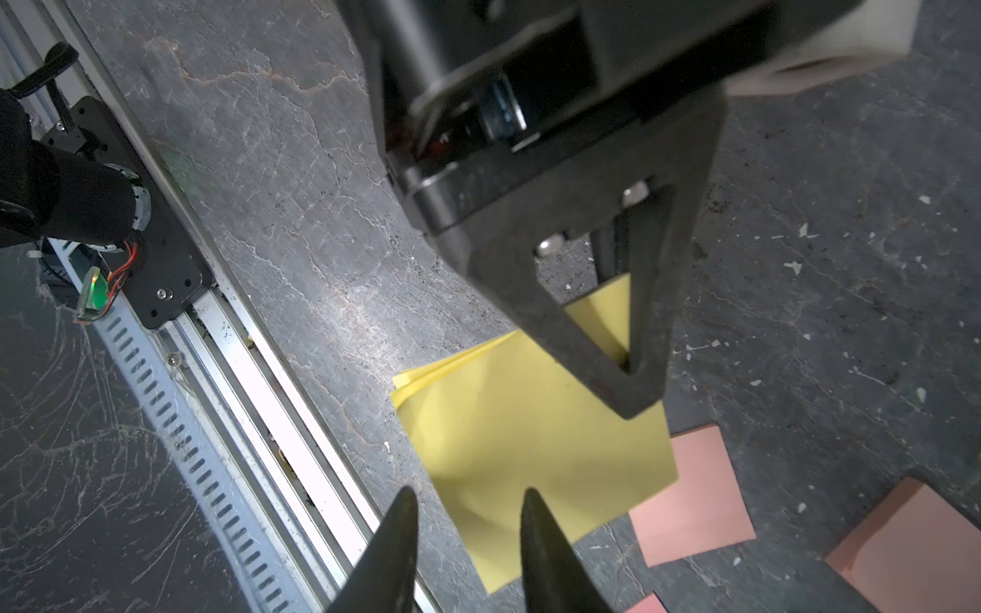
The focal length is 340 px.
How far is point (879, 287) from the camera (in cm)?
23.7
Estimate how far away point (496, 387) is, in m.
0.10
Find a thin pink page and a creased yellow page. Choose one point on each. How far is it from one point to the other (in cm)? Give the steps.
Thin pink page: pixel (693, 520), depth ≈ 24.7 cm
Creased yellow page: pixel (509, 428), depth ≈ 10.2 cm
Gap in the image plane ≈ 18.4 cm
Depth gap = 24.7 - 10.2 = 14.5 cm
Total distance = √(gap in the image plane² + depth gap²) = √(18.4² + 14.5²) = 23.4 cm
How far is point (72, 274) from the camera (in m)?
0.30
